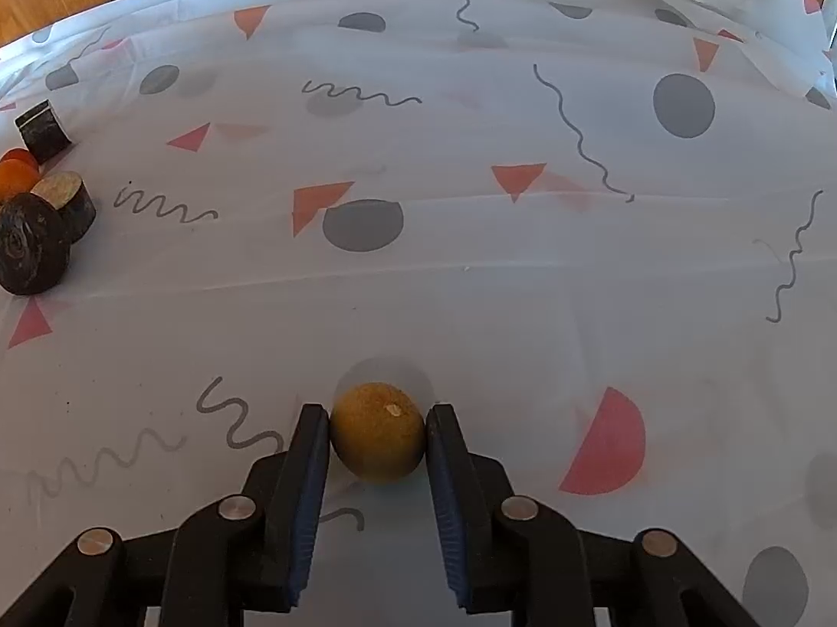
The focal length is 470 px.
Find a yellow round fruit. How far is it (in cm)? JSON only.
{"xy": [375, 420], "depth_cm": 11.1}
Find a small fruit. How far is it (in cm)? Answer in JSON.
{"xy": [9, 178], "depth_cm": 18.1}
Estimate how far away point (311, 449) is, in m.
0.097
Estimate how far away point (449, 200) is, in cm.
18.1
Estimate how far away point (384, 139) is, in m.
0.208
